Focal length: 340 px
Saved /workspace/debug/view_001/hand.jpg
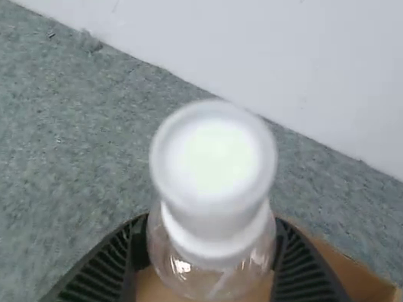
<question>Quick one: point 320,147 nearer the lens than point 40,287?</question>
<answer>No.</answer>
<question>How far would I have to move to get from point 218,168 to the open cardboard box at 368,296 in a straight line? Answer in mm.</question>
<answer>219</answer>
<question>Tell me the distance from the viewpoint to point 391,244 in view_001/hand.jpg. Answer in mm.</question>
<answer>291</answer>
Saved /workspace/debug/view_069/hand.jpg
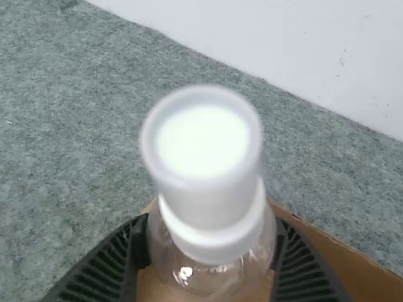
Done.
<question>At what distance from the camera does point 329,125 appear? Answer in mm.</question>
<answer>265</answer>
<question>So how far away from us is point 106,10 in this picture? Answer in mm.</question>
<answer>330</answer>
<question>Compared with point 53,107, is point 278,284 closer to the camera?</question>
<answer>Yes.</answer>
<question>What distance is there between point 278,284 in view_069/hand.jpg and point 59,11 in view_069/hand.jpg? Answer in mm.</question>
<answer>324</answer>
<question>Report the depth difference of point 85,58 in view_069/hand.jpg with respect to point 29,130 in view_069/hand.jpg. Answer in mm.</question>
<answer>49</answer>
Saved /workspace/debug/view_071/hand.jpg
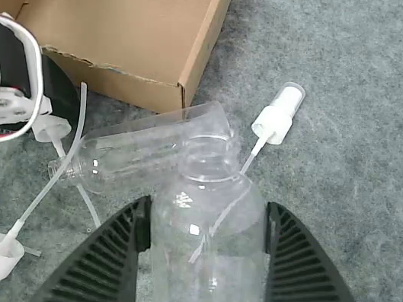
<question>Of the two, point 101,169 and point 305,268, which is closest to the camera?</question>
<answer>point 305,268</answer>
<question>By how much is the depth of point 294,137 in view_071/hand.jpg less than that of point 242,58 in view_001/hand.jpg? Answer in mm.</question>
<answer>101</answer>
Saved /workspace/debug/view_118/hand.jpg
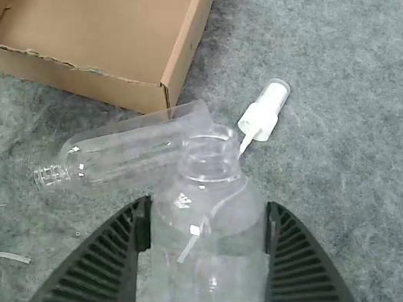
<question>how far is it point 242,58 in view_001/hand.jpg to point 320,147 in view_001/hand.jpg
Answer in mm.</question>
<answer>122</answer>
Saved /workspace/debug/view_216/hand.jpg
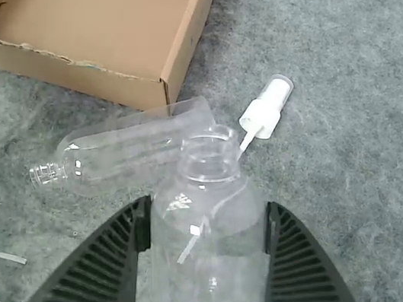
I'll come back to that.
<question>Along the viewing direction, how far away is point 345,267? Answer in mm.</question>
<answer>217</answer>
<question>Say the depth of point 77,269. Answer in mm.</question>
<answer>93</answer>
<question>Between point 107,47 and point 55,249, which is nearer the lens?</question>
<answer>point 55,249</answer>
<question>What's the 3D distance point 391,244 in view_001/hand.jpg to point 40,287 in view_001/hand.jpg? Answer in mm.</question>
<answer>281</answer>
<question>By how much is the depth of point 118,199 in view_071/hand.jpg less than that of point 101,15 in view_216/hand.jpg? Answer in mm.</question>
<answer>39</answer>
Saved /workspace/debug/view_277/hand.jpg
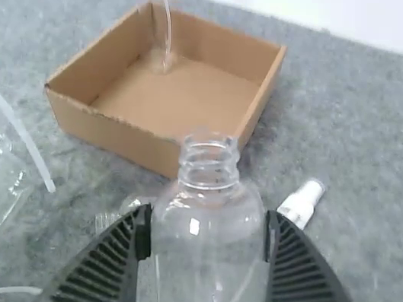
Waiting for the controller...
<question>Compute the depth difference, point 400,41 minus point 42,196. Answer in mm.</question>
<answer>149</answer>
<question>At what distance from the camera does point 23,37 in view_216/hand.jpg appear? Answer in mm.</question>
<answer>265</answer>
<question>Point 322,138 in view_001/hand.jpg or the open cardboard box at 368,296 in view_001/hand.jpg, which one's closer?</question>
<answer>open cardboard box at 368,296 in view_001/hand.jpg</answer>
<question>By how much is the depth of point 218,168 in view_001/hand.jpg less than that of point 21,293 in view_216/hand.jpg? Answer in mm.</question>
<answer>141</answer>
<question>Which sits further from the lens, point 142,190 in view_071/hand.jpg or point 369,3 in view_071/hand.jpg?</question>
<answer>point 369,3 in view_071/hand.jpg</answer>
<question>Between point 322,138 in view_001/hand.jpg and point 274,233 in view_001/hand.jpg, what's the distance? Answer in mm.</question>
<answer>270</answer>
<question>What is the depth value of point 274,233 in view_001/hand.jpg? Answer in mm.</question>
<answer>113</answer>
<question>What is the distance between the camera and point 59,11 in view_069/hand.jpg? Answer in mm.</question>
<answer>324</answer>
